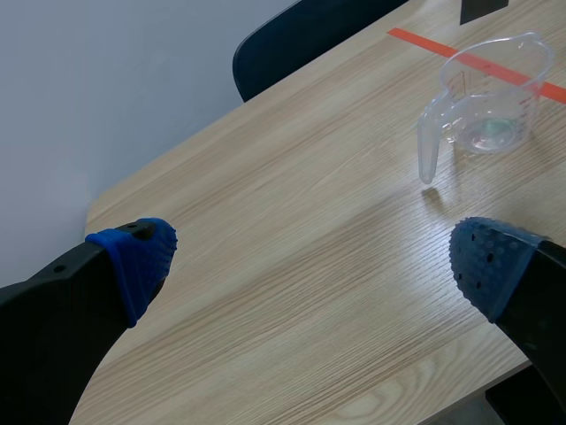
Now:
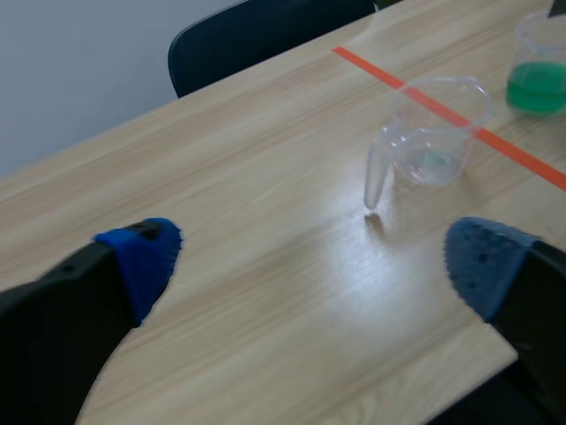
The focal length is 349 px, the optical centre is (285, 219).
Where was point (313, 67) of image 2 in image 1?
[368, 53]
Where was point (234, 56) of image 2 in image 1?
[292, 55]
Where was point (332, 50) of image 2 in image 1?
[387, 33]
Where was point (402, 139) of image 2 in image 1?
[452, 108]
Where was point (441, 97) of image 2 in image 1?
[498, 60]
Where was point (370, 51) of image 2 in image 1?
[426, 27]
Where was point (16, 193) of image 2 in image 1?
[119, 199]
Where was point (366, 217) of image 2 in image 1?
[423, 191]
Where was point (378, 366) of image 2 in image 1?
[436, 331]
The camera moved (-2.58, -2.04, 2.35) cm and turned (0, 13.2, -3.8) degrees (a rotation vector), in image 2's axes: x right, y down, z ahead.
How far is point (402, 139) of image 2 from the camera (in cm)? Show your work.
In image 1: (452, 108)
Lens distortion: small
With the camera's turn undone = (452, 108) rotated by (0, -13.2, 3.8) degrees = (368, 125)
Parallax in x = 368 - 402 = -34 px
Pixels from centre = 368 - 285 = 83 px
Depth = (focal length * move right - pixels from centre * move ahead) / parallax = (349 * (-2.58) - 83 * 2.35) / (-34) = (-900.42 - 195.05) / (-34) = -1095.47 / (-34) = 32.2 cm
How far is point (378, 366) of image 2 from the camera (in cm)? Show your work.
In image 1: (436, 331)
Lens distortion: small
With the camera's turn undone = (436, 331) rotated by (0, -13.2, 3.8) degrees = (341, 330)
Parallax in x = 341 - 378 = -37 px
Pixels from centre = 341 - 285 = 56 px
Depth = (focal length * move right - pixels from centre * move ahead) / parallax = (349 * (-2.58) - 56 * 2.35) / (-37) = (-900.42 - 131.6) / (-37) = -1032.02 / (-37) = 27.9 cm
